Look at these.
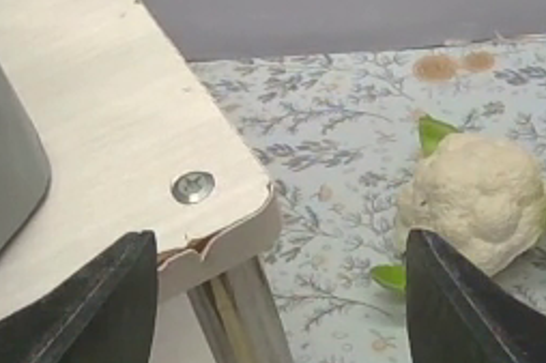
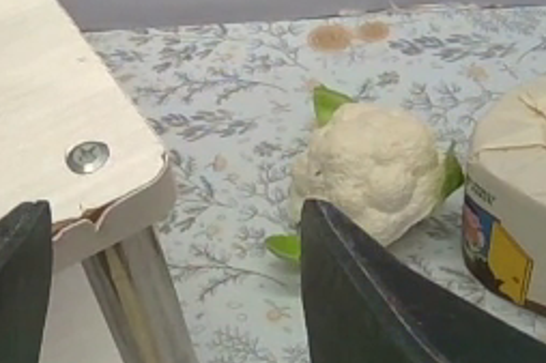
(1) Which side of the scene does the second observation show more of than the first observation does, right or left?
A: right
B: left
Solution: A
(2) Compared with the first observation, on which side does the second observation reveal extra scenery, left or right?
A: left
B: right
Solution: B
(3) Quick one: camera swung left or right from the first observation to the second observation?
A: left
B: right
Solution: B
